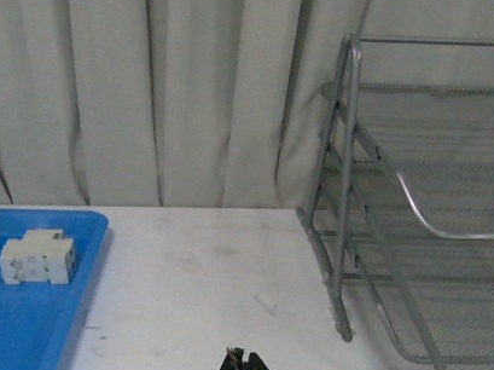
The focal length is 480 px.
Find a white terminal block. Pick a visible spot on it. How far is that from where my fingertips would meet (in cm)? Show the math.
Where the fingertips would meet: pixel (233, 351), depth ≈ 10.2 cm
White terminal block: pixel (40, 255), depth ≈ 54.3 cm
Ahead = object depth - fingertip depth = 54.3 - 10.2 = 44.1 cm
Right of the fingertips ≈ -17.9 cm
Down from the fingertips ≈ -1.5 cm
Total distance = √(ahead² + right² + down²) = √(44.1² + (-17.9)² + (-1.5)²) = 47.6 cm
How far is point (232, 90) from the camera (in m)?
0.62
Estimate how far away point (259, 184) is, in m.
0.70
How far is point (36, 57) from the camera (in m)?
0.59
